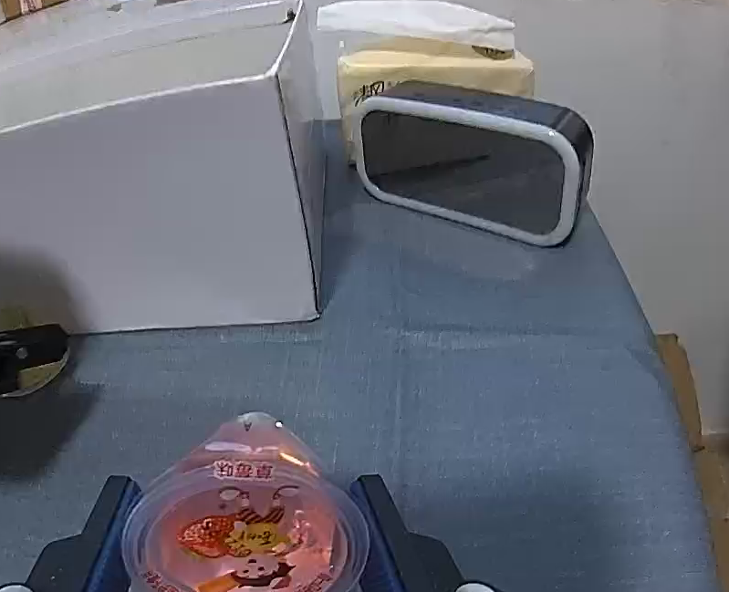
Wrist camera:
**Question:** Report the depth value at the point at <330, 174>. In centimeters, please.
**Answer:** 38.4 cm

**Question:** Report the depth value at the point at <447, 183>. In centimeters, please.
**Answer:** 31.7 cm

**Question:** Report the depth value at the yellow tissue pack at <432, 68>. In centimeters, please.
**Answer:** 34.5 cm

**Question:** Report the depth value at the white box at <113, 210>. In centimeters, please.
**Answer:** 22.1 cm

**Question:** Report the depth value at the red jelly cup at <247, 552>. In centimeters, please.
**Answer:** 9.5 cm

**Question:** Report the depth value at the point at <367, 547>. In centimeters, please.
**Answer:** 9.4 cm

**Question:** Give me the depth of the point at <71, 187>. In centimeters, please.
**Answer:** 21.1 cm

